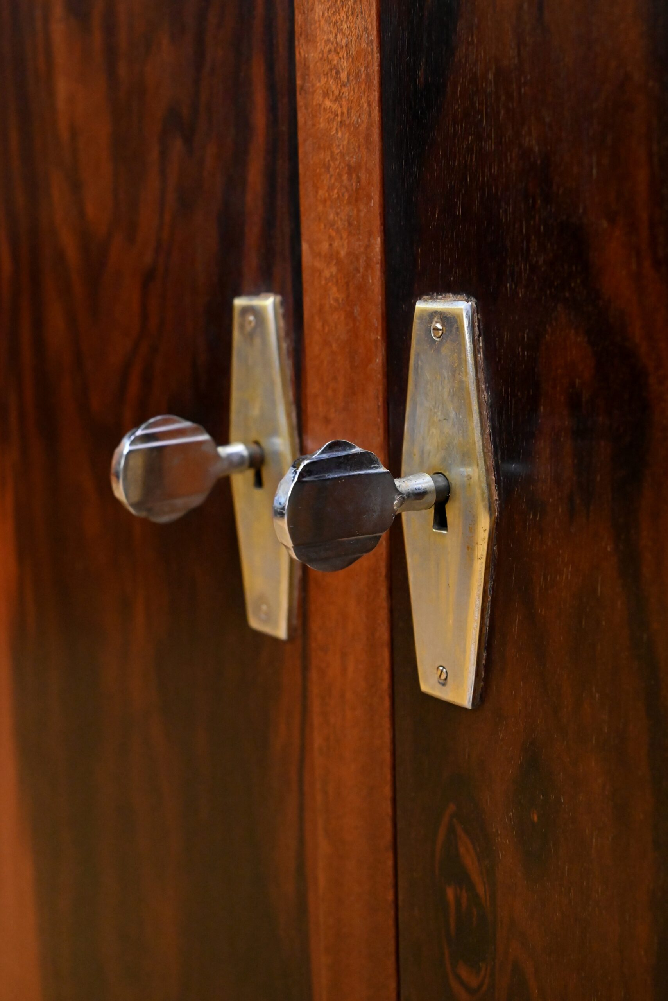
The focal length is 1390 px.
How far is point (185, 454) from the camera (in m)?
0.482
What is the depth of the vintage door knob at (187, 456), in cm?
50.4
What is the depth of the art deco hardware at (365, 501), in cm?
41.9
